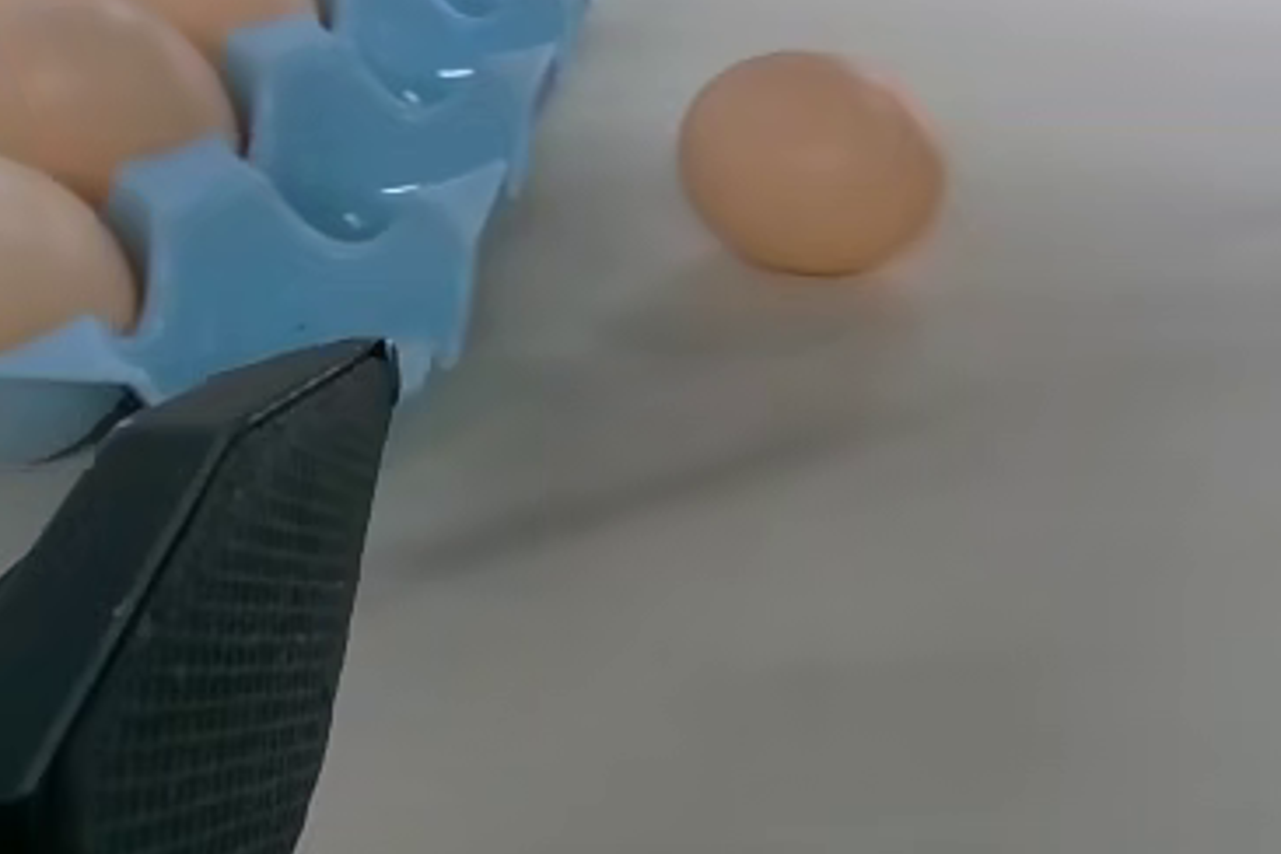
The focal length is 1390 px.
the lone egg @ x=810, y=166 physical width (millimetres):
48
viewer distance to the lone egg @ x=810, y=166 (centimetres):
24.2
